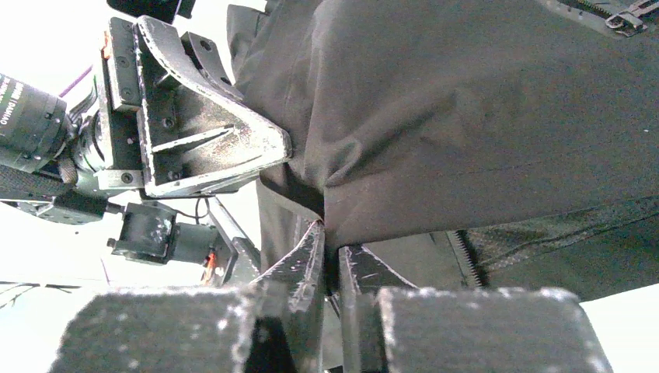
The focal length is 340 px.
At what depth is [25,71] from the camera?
60.2 centimetres

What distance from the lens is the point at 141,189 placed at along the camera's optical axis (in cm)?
18.2

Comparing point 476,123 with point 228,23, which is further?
point 228,23

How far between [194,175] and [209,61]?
75mm

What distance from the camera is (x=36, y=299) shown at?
0.689m

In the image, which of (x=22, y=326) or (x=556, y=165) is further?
(x=22, y=326)

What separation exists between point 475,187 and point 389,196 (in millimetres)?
38

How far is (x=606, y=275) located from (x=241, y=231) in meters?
0.439

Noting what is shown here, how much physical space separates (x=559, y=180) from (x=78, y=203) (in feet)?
1.060

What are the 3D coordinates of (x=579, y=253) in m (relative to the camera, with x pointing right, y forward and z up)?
(0.119, 0.160, -0.032)

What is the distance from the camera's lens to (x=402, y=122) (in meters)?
0.162

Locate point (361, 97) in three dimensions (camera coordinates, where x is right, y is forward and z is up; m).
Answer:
(0.016, 0.179, 0.048)

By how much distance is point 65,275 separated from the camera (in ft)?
2.305

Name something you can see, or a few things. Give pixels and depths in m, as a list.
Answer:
- jacket (482, 116): 0.157 m

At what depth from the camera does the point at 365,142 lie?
163mm

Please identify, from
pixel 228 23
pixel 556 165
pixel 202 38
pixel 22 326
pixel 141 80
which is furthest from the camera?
pixel 22 326

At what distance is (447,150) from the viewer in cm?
15.6

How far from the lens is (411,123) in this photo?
164mm
